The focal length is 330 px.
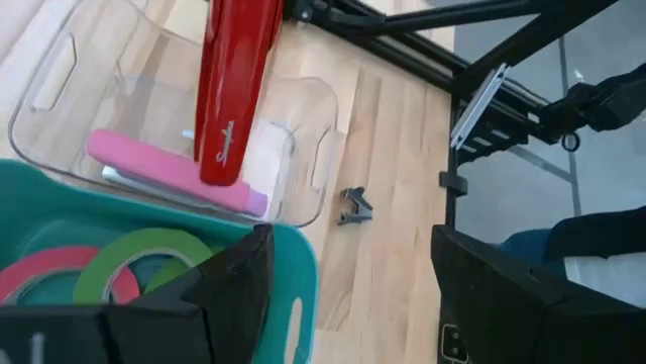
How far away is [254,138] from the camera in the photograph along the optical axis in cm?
41.9

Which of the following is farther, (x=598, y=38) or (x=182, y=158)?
(x=598, y=38)

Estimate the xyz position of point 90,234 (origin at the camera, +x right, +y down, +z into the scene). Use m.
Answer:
(-0.228, 0.047, 0.313)

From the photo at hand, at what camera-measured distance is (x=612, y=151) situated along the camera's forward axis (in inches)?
96.21

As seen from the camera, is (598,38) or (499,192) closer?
(499,192)

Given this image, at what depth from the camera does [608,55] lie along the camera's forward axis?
284.6 cm

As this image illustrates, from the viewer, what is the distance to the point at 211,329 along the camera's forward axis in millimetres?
61

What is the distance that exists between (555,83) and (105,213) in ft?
9.543

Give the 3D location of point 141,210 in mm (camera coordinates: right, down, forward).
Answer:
(-163, 23, 287)

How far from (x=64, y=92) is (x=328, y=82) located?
0.322 m

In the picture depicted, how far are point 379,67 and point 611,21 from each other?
12.575ft

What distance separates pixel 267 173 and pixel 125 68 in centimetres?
20.3

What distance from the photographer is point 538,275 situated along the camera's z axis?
0.068 meters

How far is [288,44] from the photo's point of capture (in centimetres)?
47.5

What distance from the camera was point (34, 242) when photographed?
295 mm

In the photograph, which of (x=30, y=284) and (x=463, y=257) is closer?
(x=463, y=257)

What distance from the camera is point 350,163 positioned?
46.9 cm
